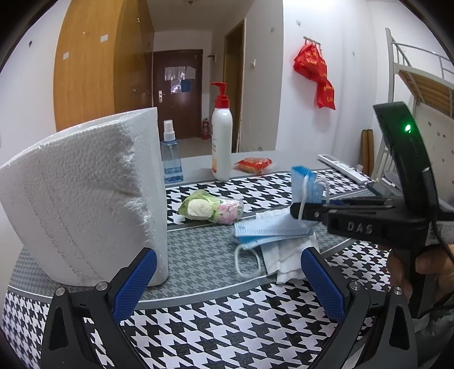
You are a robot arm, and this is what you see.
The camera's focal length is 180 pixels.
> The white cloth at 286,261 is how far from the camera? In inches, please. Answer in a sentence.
The estimated depth of the white cloth at 286,261 from the camera is 7.0 inches.
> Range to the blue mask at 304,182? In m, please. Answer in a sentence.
The blue mask at 304,182 lies at roughly 0.152 meters from the camera.
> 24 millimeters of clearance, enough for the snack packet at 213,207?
nope
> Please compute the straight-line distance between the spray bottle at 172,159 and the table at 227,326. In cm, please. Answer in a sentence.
As the crow flies, the spray bottle at 172,159 to the table at 227,326 is 30.7 centimeters.
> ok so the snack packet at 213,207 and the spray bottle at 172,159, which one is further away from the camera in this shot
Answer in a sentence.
When the snack packet at 213,207 and the spray bottle at 172,159 are compared by camera distance, the farther is the spray bottle.
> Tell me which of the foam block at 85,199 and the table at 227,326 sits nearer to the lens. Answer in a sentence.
Between the foam block at 85,199 and the table at 227,326, the one closer to the camera is the foam block.
